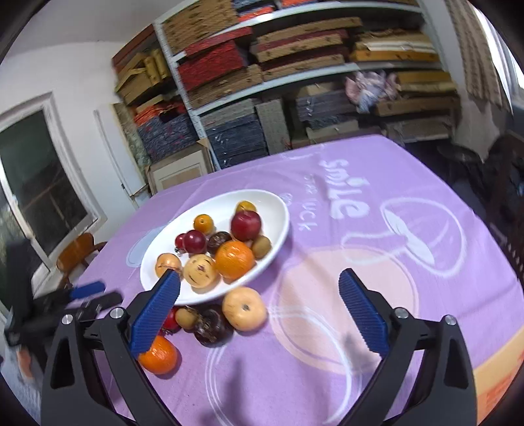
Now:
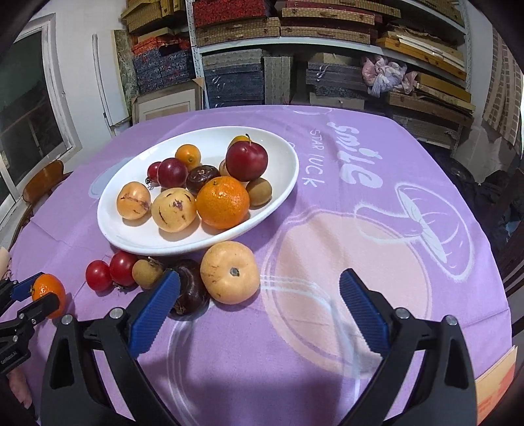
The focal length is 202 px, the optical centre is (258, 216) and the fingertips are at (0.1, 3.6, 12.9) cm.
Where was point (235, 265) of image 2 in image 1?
[245, 303]
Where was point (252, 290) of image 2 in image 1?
[260, 319]
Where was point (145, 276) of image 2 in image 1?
[185, 320]
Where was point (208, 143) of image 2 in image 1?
[219, 209]
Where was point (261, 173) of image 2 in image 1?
[258, 233]
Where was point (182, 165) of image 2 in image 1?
[201, 235]
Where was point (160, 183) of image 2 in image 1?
[187, 250]
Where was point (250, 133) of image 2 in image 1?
[249, 197]
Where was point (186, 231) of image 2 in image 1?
[211, 285]
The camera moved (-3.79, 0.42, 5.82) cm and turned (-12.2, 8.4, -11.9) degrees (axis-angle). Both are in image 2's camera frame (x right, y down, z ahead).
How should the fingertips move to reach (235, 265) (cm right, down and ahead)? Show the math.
Match in image 1: (245, 303)
Lens distortion: too large to triangulate
Depth ≈ 13.5 cm
Right of the camera = (x - centre x) × depth / focal length = (235 - 258) × 13.5 / 202 = -1.5 cm
Down from the camera = (y - centre y) × depth / focal length = (265 - 216) × 13.5 / 202 = 3.3 cm
Offset = (right, down, depth) - fingertips = (-1.5, 3.3, 13.5) - (0.1, 3.6, 12.9) = (-1.6, -0.3, 0.6) cm
Between the fingers? maybe
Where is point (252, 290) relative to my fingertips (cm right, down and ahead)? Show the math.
Match in image 1: (260, 319)
Lens distortion: small
With the camera's turn undone = (260, 319) rotated by (12.2, -8.4, 11.9) degrees = (216, 266)
Disparity in x = 216 - 252 = -36 px
Pixels from centre = 216 - 258 = -42 px
Depth = (focal length × move right - pixels from centre × move ahead) / disparity = (202 × (-3.79) - (-42) × 5.82) / (-36) = (-765.58 - (-244.44)) / (-36) = -521.14 / (-36) = 14.5 cm
Right of the camera ≈ -0.5 cm
Down from the camera ≈ 5.6 cm
Offset = (right, down, depth) - fingertips = (-0.5, 5.6, 14.5) - (0.1, 3.6, 12.9) = (-0.6, 2.0, 1.6) cm
Between the fingers? no
